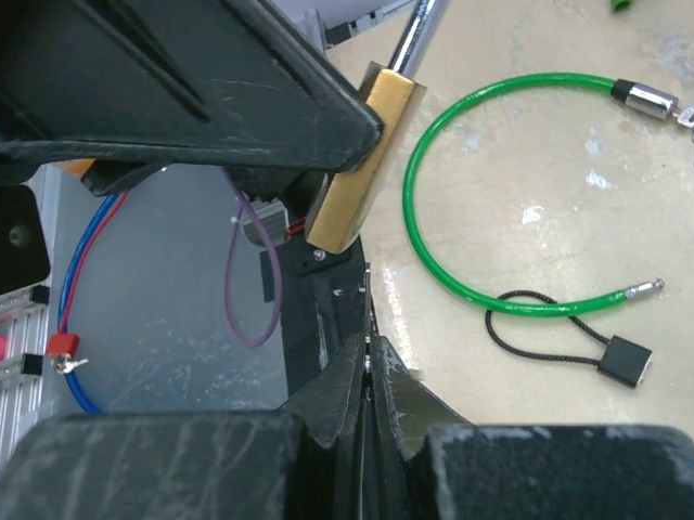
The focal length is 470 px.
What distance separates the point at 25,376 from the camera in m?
0.663

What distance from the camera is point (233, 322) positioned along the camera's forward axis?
56.6 centimetres

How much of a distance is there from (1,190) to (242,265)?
0.406 metres

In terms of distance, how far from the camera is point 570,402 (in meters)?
0.389

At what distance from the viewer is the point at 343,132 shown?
102mm

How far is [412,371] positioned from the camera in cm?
45.9

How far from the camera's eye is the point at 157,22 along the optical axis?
0.334ft

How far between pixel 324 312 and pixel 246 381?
0.120 meters

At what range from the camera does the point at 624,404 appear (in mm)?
371

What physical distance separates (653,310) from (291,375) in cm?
35.5

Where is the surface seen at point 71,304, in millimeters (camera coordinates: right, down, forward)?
(-399, 65, 700)

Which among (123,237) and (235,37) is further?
(123,237)

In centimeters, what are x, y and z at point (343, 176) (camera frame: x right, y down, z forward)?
(-0.1, -2.0, 11.0)

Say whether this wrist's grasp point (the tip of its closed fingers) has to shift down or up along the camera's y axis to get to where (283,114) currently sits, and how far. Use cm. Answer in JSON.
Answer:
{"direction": "up", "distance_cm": 6.0}

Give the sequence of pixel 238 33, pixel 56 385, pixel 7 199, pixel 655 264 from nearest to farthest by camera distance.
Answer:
pixel 238 33 → pixel 7 199 → pixel 655 264 → pixel 56 385

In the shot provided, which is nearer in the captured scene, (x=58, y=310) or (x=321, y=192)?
(x=321, y=192)

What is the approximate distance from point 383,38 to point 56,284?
59.6 cm

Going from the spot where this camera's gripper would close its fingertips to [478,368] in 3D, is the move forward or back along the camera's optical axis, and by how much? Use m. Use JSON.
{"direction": "forward", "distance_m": 0.284}

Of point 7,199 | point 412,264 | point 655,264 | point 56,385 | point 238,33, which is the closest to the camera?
point 238,33

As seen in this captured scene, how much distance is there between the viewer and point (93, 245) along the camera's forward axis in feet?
2.367

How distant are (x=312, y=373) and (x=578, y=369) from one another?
0.260 meters

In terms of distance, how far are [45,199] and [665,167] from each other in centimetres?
89.7

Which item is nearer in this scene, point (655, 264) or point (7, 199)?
point (7, 199)

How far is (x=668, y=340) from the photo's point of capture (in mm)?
371

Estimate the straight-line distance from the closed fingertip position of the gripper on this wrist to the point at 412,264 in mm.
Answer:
354

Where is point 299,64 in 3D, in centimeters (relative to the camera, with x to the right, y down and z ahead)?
(-1.0, -4.1, 10.0)

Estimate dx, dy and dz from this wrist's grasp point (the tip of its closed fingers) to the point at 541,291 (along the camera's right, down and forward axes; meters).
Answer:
(0.175, 0.002, 0.281)
